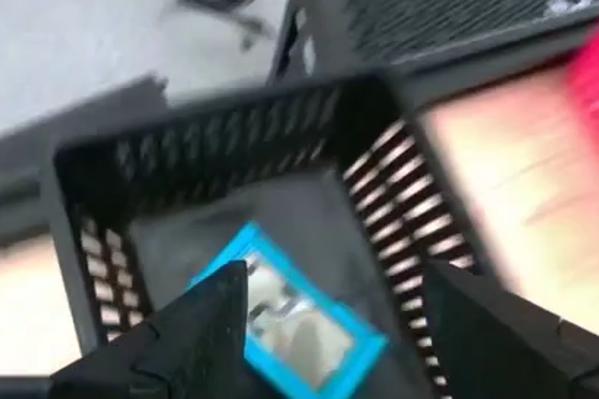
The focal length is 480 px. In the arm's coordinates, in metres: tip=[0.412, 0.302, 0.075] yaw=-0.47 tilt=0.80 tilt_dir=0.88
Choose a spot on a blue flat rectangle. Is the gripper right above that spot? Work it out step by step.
Blue flat rectangle: at (292, 327)
Spot straight below the gripper: (286, 314)
Offset right in the picture ≈ 0.002 m
Offset up in the picture ≈ -0.004 m
Picture right, in the arm's axes = (cos(yaw), sin(yaw)) = (cos(-0.47), sin(-0.47)) = (0.892, -0.453)
Picture up, in the arm's axes = (-sin(yaw), cos(yaw)) = (0.453, 0.892)
Move = offset right × picture right + offset up × picture up = 0.002 × (0.892, -0.453) + (-0.004) × (0.453, 0.892) = (0.000, -0.004) m
Goal = tip + move = (0.412, 0.302) + (0.000, -0.004) = (0.412, 0.298) m
Distance to move = √(0.000² + (-0.004)²) = 0.004 m
Lined up (within 0.02 m)? 0.004 < 0.02, so yes
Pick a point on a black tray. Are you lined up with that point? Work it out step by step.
Black tray: at (109, 165)
Spot straight below the gripper: (286, 314)
Offset right in the picture ≈ -0.057 m
Offset up in the picture ≈ 0.036 m
Picture right, in the arm's axes = (cos(yaw), sin(yaw)) = (cos(-0.47), sin(-0.47)) = (0.892, -0.453)
Picture up, in the arm's axes = (-sin(yaw), cos(yaw)) = (0.453, 0.892)
Move = offset right × picture right + offset up × picture up = -0.057 × (0.892, -0.453) + 0.036 × (0.453, 0.892) = (-0.035, 0.058) m
Goal = tip + move = (0.412, 0.302) + (-0.035, 0.058) = (0.377, 0.360) m
Distance to move = √((-0.035)² + 0.058²) = 0.068 m
Lined up (within 0.02 m)? 0.068 ≥ 0.02, so no
